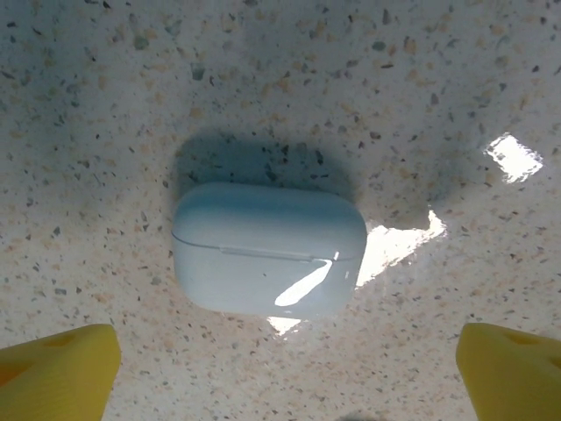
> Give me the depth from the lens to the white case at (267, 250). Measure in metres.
0.101
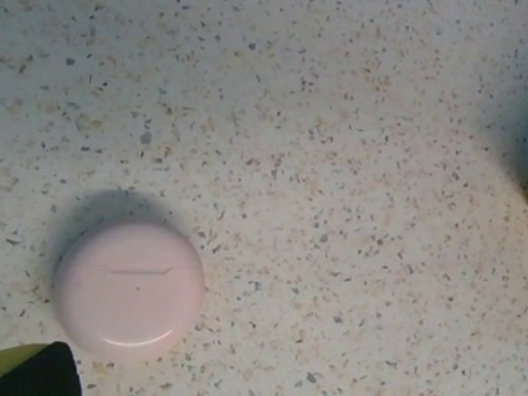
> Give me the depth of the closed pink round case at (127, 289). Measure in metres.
0.190
